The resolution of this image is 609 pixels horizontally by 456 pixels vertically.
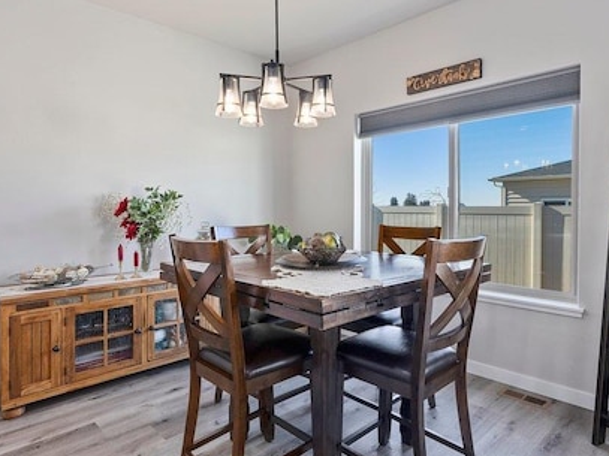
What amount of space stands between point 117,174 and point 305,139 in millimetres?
1783

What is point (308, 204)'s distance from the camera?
405cm

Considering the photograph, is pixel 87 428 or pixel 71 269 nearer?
pixel 87 428

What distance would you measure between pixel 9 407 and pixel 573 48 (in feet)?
12.5

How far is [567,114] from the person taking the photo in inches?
98.1

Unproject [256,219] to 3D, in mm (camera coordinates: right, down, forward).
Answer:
(-465, -98, 4013)

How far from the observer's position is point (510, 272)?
282cm

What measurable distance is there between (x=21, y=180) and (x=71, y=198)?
12.0 inches

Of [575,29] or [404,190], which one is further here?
[404,190]

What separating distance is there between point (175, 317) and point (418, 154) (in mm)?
2276

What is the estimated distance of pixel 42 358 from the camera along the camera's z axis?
242 centimetres

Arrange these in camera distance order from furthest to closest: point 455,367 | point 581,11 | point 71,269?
point 71,269 > point 581,11 > point 455,367

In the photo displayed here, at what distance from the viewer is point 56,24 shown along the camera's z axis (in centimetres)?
278

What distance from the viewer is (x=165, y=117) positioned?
3.33 meters

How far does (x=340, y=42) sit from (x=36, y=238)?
2.85 m

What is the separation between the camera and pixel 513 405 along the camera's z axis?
7.94ft

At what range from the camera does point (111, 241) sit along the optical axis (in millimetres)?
3084

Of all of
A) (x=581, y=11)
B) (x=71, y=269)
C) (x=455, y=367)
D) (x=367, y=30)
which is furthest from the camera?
(x=367, y=30)

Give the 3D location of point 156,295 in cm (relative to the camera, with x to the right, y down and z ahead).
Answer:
(-101, 45, 283)

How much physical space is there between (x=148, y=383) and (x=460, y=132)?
285cm

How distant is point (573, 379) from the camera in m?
2.41

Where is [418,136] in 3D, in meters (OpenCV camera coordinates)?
(0.95, -0.76, 3.30)

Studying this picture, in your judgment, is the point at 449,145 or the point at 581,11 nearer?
the point at 581,11
